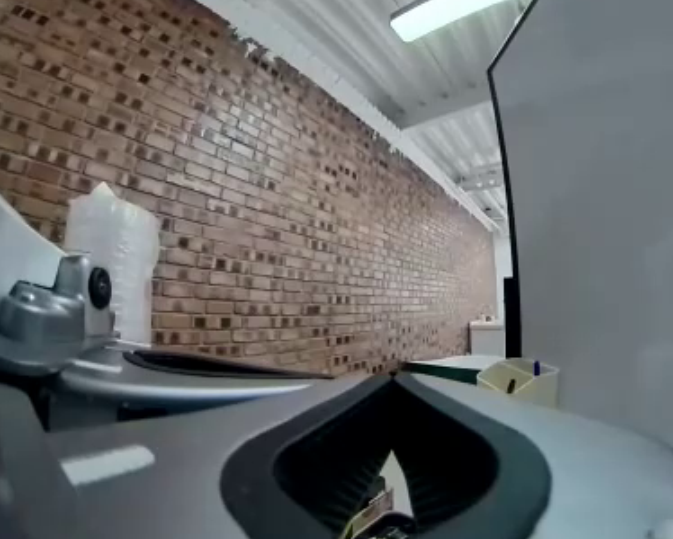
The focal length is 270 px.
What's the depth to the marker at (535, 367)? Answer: Roughly 336 millimetres
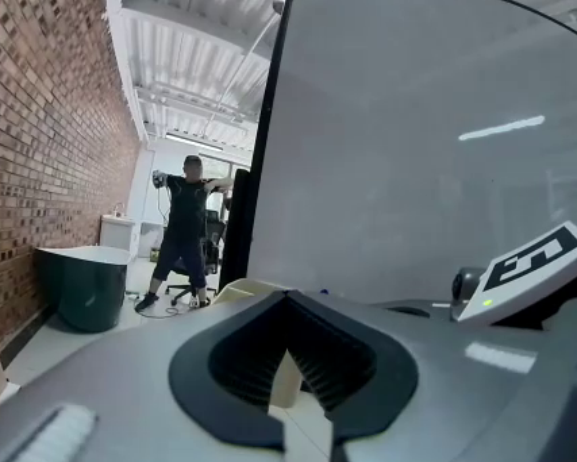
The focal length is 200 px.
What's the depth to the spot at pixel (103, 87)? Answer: Roughly 1211 millimetres
